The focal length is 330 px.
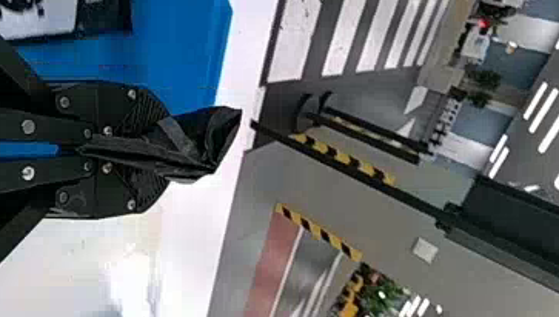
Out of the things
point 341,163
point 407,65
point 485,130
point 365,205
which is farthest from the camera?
point 485,130

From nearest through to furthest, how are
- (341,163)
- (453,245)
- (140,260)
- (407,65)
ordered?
1. (140,260)
2. (341,163)
3. (453,245)
4. (407,65)

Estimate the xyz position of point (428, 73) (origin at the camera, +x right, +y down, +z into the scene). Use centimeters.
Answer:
(282.3, -161.9, 624.2)

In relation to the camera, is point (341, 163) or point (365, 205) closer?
point (341, 163)

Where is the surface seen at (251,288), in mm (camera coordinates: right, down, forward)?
(-275, 1294, 3337)

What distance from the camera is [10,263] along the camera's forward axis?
296 mm

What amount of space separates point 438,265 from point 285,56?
5.550 ft

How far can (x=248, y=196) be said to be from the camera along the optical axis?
2386 millimetres

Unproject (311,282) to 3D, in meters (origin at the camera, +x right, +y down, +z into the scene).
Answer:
(0.543, 2.081, 5.640)

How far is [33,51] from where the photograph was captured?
0.24 meters

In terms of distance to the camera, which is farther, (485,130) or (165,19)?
(485,130)

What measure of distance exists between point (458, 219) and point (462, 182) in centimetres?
132.9

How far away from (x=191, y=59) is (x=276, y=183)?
240.8 centimetres

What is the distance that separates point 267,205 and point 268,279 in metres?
1.32

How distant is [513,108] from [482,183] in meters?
11.71

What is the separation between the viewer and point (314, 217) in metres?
2.67

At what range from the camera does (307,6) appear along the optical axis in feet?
6.35

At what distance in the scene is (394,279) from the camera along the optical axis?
7.921ft

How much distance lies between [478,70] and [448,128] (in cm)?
216.4

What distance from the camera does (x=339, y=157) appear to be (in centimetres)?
244.9

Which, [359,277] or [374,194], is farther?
[359,277]

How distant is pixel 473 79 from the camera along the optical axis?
11.15 metres

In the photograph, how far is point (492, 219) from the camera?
1361 millimetres
